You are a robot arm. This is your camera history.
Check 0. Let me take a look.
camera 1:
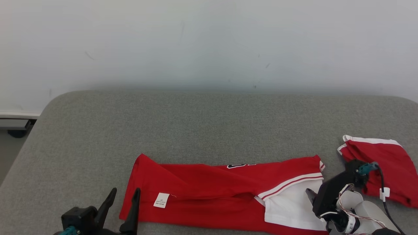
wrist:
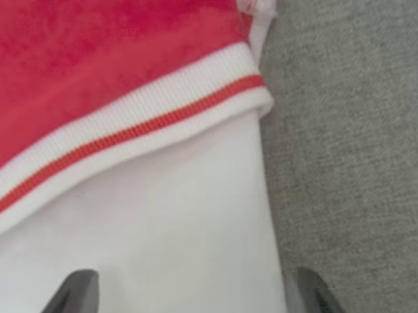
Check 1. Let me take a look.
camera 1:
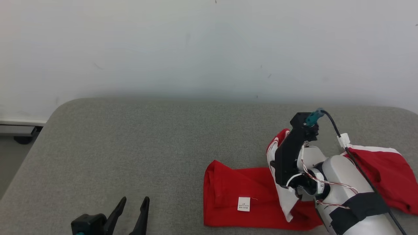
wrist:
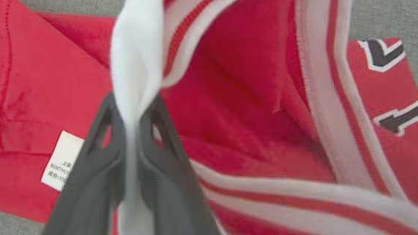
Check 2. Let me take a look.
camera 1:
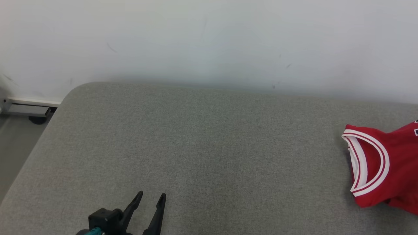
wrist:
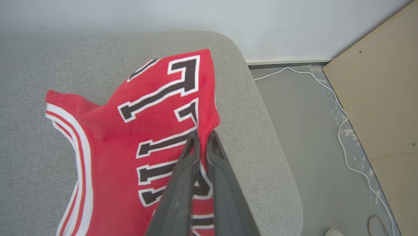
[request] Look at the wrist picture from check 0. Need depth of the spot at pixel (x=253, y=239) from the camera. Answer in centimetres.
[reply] About 10.5 cm.
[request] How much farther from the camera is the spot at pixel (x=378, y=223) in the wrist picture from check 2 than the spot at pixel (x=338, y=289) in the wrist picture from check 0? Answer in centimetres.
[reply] 61.7 cm.
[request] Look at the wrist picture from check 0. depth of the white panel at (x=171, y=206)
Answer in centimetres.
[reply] About 11.0 cm.
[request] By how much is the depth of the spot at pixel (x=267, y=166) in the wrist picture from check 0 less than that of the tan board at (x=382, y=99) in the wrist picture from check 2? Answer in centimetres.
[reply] 63.8 cm.
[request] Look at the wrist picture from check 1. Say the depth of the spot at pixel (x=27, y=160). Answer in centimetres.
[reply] About 20.8 cm.
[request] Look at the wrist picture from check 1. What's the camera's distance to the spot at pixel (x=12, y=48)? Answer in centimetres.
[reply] About 19.7 cm.
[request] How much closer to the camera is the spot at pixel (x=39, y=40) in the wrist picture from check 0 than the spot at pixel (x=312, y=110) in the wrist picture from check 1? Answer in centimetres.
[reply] 6.9 cm.
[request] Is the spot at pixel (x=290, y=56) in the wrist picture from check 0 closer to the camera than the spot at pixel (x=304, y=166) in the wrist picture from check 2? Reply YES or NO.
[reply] YES.
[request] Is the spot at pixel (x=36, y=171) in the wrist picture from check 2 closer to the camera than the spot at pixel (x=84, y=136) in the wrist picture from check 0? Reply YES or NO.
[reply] NO.
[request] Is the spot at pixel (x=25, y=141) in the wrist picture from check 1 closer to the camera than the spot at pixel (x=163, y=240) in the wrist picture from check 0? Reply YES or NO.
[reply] NO.
